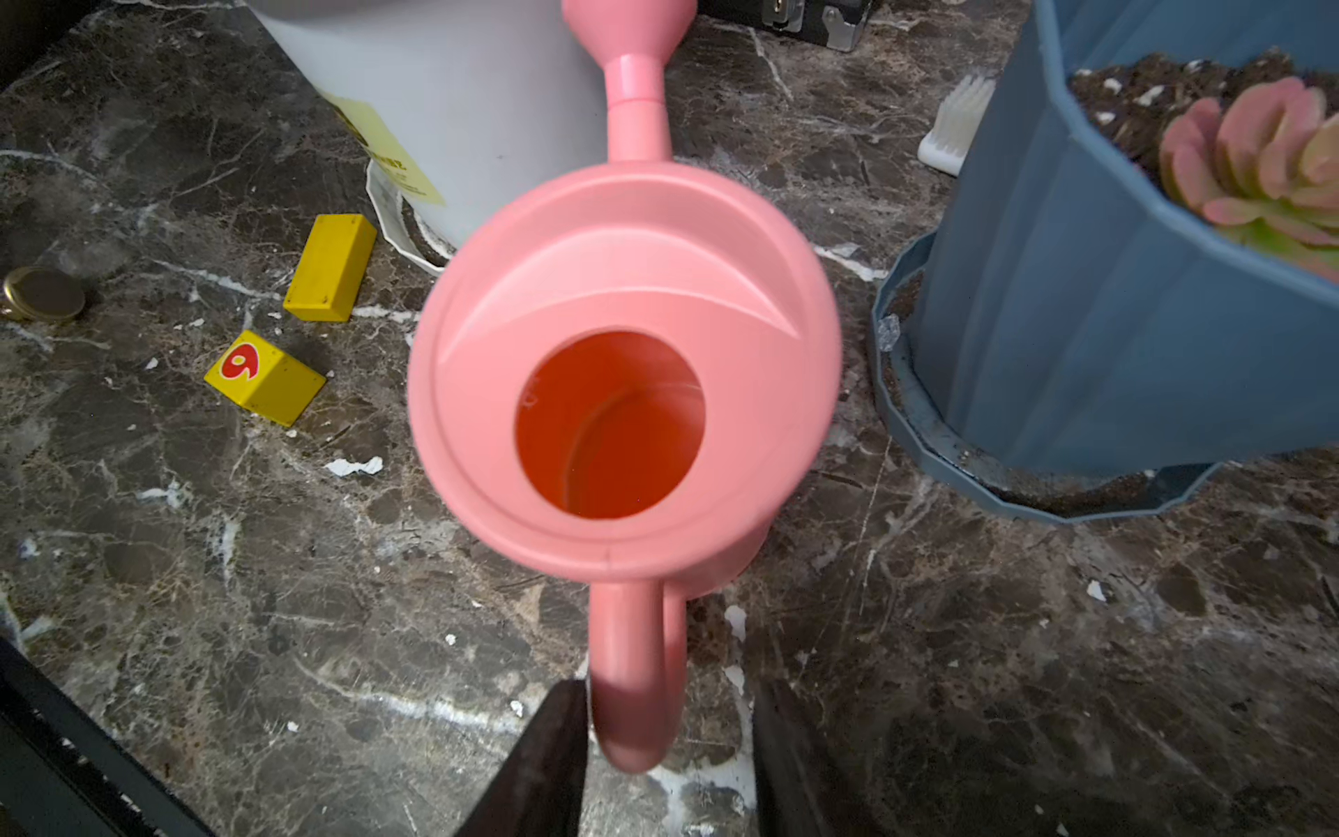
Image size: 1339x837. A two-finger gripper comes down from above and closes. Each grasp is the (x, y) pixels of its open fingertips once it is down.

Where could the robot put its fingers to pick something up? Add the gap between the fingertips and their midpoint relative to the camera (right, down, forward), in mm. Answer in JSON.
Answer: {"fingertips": [[287, 259], [395, 287]], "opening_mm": 78, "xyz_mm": [-186, -84, 269]}

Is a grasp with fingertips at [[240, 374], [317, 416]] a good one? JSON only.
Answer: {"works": true}

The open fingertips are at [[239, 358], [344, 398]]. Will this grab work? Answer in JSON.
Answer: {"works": true}

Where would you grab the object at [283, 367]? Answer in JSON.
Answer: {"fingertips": [[223, 428], [324, 331]]}

